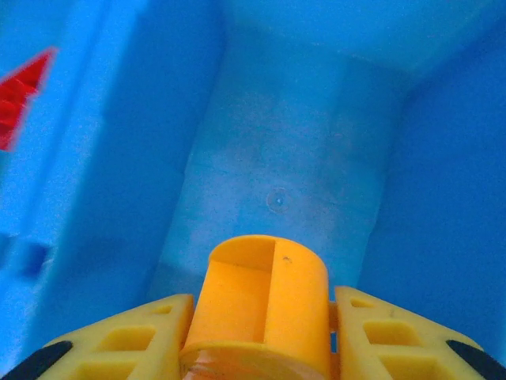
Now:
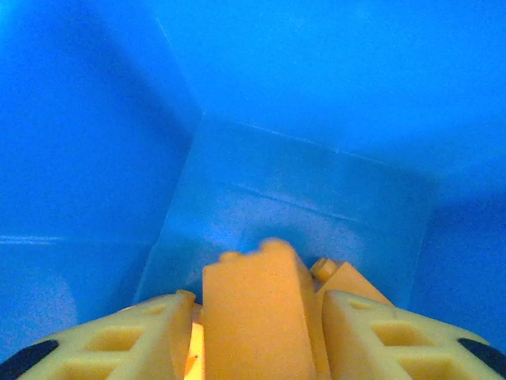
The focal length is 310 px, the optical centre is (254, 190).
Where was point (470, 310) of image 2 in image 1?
[435, 131]
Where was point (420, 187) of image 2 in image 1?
[402, 76]
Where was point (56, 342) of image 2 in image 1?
on the gripper
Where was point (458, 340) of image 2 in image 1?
on the gripper
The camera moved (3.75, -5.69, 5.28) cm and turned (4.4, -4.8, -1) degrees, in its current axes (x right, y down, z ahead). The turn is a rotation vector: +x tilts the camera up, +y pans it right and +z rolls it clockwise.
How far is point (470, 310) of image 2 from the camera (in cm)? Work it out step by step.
Same point in image 1: (435, 131)
Lens distortion: small
Corrected for the turn = (435, 131) rotated by (-4.4, 4.8, 1) degrees = (470, 156)
Shift in y = 156 − 310 = -154 px
Pixels from centre = 156 − 190 = -34 px
Depth = (focal length × move down − pixels from centre × move ahead) ÷ shift = (310 × (-5.69) − (-34) × 5.28) ÷ (-154) = (-1763.9 − (-179.52)) ÷ (-154) = -1584.38 ÷ (-154) = 10.3 cm
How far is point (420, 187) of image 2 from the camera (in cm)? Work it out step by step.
Same point in image 1: (402, 76)
Lens distortion: small
Corrected for the turn = (402, 76) rotated by (-4.4, 4.8, 1) degrees = (433, 101)
Shift in y = 101 − 187 = -86 px
Pixels from centre = 101 − 190 = -89 px
Depth = (focal length × move down − pixels from centre × move ahead) ÷ shift = (310 × (-5.69) − (-89) × 5.28) ÷ (-86) = (-1763.9 − (-469.92)) ÷ (-86) = -1293.98 ÷ (-86) = 15.0 cm
